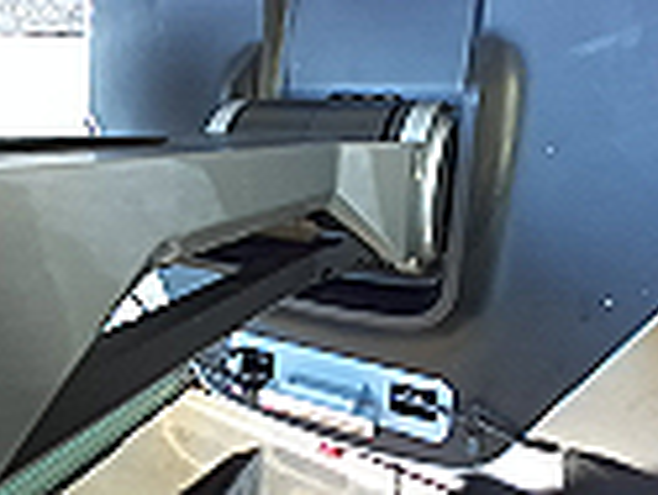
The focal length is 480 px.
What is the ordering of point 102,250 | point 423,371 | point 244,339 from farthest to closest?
1. point 244,339
2. point 423,371
3. point 102,250

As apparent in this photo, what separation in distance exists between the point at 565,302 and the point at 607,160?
10.5cm

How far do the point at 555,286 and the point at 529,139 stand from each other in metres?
0.109

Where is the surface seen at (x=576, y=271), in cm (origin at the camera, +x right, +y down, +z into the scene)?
(17.8, 1.7, 33.6)

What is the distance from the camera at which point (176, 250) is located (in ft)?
0.462

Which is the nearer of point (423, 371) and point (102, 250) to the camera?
point (102, 250)

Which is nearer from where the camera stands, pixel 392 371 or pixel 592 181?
pixel 592 181

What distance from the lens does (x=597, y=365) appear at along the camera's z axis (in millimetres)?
343

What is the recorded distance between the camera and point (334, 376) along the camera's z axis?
43.3 cm

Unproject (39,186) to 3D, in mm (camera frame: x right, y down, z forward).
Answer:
(-62, -13, 103)

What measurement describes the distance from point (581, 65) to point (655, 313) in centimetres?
18.0

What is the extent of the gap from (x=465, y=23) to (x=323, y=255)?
25.2cm

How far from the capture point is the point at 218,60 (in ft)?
1.510

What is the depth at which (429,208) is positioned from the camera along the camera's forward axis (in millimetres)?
304

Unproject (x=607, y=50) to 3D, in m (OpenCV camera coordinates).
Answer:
(0.193, -0.137, 0.322)

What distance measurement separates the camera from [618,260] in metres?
0.326

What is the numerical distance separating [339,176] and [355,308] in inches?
6.84

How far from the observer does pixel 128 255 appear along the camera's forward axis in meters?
0.124

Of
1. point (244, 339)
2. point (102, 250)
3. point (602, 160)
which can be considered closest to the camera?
point (102, 250)

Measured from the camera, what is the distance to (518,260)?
0.348 m

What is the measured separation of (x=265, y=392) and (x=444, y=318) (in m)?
0.199

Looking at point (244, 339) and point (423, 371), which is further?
point (244, 339)

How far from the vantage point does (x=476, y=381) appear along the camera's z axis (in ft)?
1.235
